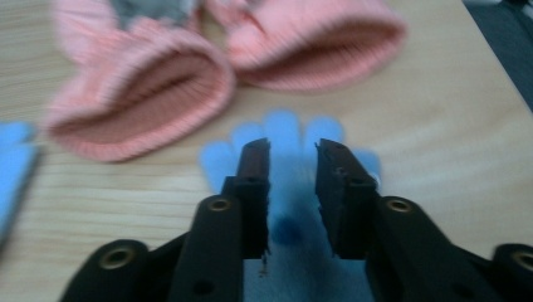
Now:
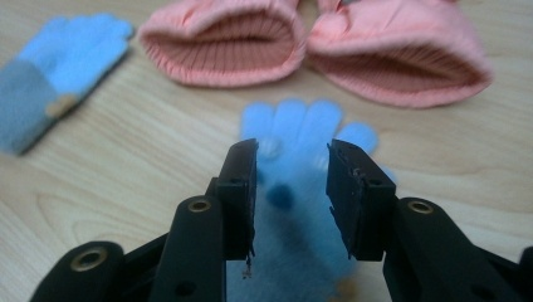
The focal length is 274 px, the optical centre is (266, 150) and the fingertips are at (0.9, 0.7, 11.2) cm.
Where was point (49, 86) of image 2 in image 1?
out of view
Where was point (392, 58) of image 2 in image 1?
[315, 44]
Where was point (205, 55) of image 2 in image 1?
[131, 121]
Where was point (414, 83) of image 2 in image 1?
[343, 58]
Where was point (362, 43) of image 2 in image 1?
[286, 43]
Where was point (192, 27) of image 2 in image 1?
[107, 98]
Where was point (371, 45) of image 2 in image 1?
[296, 42]
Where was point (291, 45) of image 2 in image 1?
[215, 73]
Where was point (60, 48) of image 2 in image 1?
out of view
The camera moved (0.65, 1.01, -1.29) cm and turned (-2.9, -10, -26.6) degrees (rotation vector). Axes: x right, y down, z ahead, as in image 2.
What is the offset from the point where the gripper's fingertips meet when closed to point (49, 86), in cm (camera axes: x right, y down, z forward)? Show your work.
In image 1: out of view, so can't triangulate
Depth ≈ 17.7 cm
Right of the camera = (x − centre x) × depth / focal length = (49 − 266) × 17.7 / 274 = -14.0 cm
Down from the camera = (y − centre y) × depth / focal length = (86 − 150) × 17.7 / 274 = -4.1 cm
Offset = (right, down, depth) − fingertips = (-14.0, -4.1, 17.7) − (0.9, 0.7, 11.2) = (-14.9, -4.8, 6.5) cm
Between the fingers? no
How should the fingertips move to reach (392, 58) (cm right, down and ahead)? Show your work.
In image 1: (315, 44)
Lens distortion: small
With the camera's turn undone = (315, 44) rotated by (2.9, 10, 26.6) degrees = (417, 69)
Disparity in x = 417 − 392 = 25 px
Pixels from centre = 417 − 266 = 151 px
Depth = (focal length × move right − pixels from centre × move ahead) / disparity = (274 × 0.65 − 151 × (-1.29)) / 25 = (178.1 − (-194.79)) / 25 = 372.89 / 25 = 14.9 cm
Right of the camera = (x − centre x) × depth / focal length = (392 − 266) × 14.9 / 274 = 6.9 cm
Down from the camera = (y − centre y) × depth / focal length = (58 − 150) × 14.9 / 274 = -5.0 cm
Offset = (right, down, depth) − fingertips = (6.9, -5.0, 14.9) − (0.9, 0.7, 11.2) = (6.0, -5.7, 3.7) cm
Between the fingers? no
